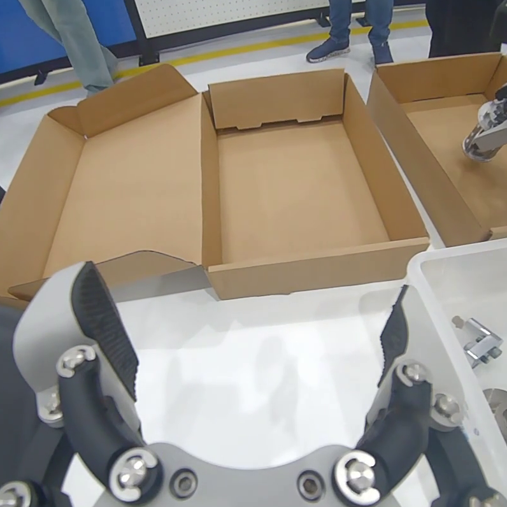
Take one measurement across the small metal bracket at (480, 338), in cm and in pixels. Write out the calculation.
Physical size ≈ 4.2 cm
Edge pixels: (472, 318), (489, 359)
Apparent size = √((489 - 472)² + (359 - 318)²) = 44 px
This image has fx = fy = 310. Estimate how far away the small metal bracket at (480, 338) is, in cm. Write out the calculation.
Distance = focal length · physical size / apparent size = 310 · 4.2 / 44 = 29.6 cm
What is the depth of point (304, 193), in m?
0.408
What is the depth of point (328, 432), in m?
0.265
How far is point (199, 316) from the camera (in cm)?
33.4
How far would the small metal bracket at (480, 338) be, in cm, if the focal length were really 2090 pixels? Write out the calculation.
Distance = focal length · physical size / apparent size = 2090 · 4.2 / 44 = 199.5 cm
